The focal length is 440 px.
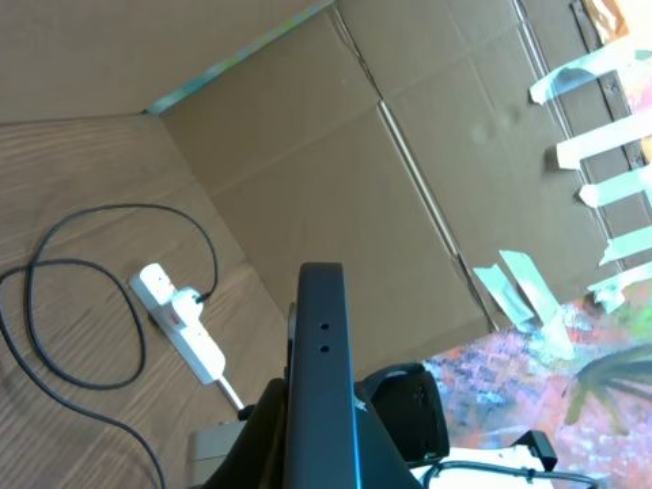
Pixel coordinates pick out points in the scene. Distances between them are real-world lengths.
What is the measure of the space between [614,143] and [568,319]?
0.396 m

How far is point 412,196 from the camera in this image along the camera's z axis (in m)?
0.959

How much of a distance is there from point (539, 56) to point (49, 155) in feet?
2.881

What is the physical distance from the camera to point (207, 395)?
2.275 feet

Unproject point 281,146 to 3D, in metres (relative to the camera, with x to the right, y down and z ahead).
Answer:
(-0.096, -0.214, 0.962)

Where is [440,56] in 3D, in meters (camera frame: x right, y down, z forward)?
(0.228, -0.374, 0.876)

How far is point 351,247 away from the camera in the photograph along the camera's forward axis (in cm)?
100.9

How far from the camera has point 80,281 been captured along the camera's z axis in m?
0.569

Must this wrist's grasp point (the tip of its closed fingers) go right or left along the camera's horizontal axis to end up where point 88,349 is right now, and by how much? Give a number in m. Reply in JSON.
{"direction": "left", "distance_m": 0.287}

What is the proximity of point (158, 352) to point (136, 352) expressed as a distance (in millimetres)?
42

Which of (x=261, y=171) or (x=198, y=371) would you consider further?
(x=261, y=171)

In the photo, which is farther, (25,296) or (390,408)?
(25,296)

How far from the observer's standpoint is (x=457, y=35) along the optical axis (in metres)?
0.864

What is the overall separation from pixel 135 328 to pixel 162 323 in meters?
0.049

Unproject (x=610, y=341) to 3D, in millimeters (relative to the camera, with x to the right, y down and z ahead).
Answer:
(655, 224, 1012)

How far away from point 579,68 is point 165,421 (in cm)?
94.8

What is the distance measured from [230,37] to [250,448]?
2.677 feet

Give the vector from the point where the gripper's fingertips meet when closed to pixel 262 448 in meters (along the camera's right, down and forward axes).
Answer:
(-0.008, -0.004, -0.031)

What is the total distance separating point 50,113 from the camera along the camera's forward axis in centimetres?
63.1

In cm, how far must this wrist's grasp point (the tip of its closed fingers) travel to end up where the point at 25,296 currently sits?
51.7

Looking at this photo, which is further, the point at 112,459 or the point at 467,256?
the point at 467,256

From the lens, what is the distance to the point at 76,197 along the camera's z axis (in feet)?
2.073

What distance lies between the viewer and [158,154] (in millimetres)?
896

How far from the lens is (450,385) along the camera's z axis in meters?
1.099

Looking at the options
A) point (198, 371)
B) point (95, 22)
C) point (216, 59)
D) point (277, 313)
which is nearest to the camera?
point (95, 22)

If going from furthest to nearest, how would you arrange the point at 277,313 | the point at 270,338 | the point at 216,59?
the point at 277,313 > the point at 270,338 > the point at 216,59

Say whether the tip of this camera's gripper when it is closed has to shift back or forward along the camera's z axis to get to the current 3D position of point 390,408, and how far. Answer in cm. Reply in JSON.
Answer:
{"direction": "forward", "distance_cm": 18.9}
